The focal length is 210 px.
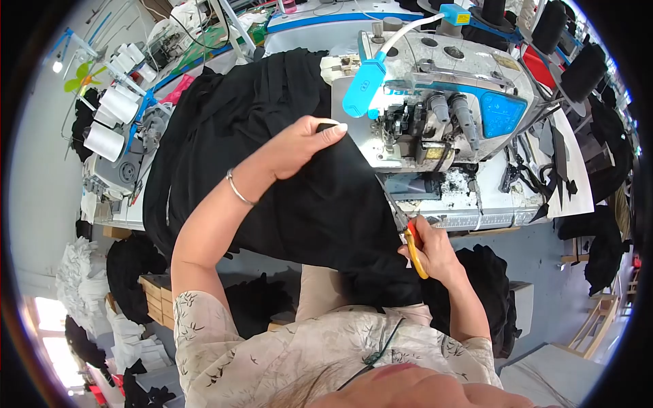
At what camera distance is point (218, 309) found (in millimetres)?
218

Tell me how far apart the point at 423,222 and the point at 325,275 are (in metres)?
0.324

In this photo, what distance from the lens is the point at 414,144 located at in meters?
0.332

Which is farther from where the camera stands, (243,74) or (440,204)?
(243,74)

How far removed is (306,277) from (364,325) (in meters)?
0.319

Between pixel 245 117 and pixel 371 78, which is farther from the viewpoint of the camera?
pixel 245 117

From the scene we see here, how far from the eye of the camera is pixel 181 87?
2.525 feet

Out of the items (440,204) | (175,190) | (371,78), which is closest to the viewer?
(371,78)

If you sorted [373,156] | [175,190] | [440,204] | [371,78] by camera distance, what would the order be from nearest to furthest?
1. [371,78]
2. [373,156]
3. [440,204]
4. [175,190]

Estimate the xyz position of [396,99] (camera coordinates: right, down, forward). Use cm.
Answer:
(9.0, -14.6, 24.3)

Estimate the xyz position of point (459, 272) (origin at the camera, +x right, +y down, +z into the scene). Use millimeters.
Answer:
(214, 108, 281)

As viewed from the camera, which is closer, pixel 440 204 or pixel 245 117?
pixel 440 204

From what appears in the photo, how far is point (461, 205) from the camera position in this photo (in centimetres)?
37.2

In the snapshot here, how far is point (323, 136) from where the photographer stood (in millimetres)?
243

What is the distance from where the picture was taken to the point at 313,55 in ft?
1.656

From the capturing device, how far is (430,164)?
0.352m

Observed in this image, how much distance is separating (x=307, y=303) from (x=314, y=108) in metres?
0.505

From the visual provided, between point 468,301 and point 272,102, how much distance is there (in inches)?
22.30

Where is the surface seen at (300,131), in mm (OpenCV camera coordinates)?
(-35, -94, 244)

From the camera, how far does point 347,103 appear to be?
21.4 centimetres

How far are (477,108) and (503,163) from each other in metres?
0.256

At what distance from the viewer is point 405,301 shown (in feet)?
1.498

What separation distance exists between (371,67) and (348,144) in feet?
0.331
